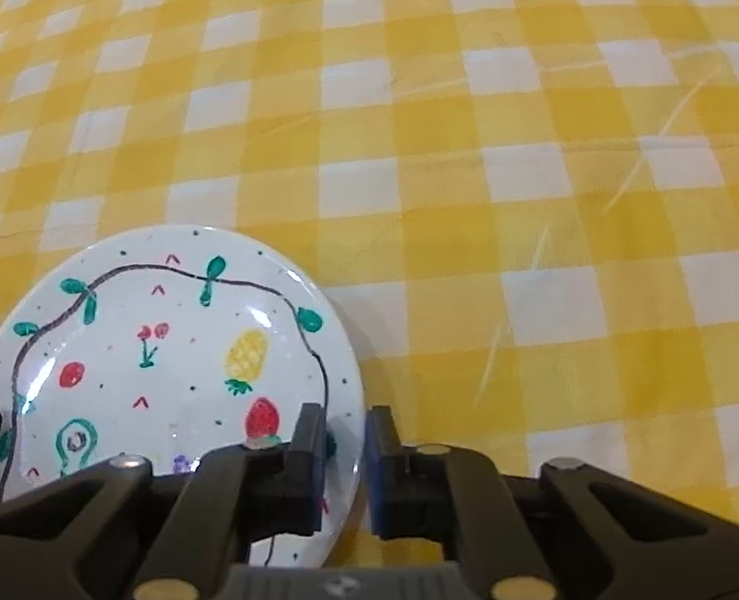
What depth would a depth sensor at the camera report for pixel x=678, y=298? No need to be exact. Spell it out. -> Seven inches.
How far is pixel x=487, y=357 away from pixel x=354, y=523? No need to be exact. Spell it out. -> Three inches.
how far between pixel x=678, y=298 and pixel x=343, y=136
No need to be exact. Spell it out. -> Six inches.
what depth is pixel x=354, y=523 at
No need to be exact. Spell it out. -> Six inches.
